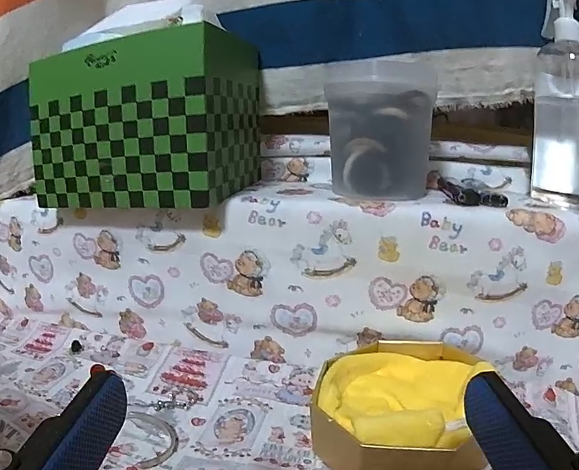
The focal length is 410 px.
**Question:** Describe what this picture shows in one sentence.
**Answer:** Two dark gripper fingers reach over a surface covered in teddy bear patterned cloth, with an open box holding a soft yellow cloth in front and a checkered box, a translucent tub and a pump bottle on a ledge behind.

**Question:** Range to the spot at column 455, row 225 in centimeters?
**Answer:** ~27.3cm

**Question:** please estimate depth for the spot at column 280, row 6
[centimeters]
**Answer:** ~34.4cm

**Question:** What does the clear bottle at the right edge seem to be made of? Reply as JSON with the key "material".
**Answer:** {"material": "plastic"}

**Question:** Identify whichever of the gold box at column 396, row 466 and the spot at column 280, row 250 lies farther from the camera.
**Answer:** The spot at column 280, row 250

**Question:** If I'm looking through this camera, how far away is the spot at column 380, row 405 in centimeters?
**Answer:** ~25.4cm

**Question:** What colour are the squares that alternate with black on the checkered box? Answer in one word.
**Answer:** Green

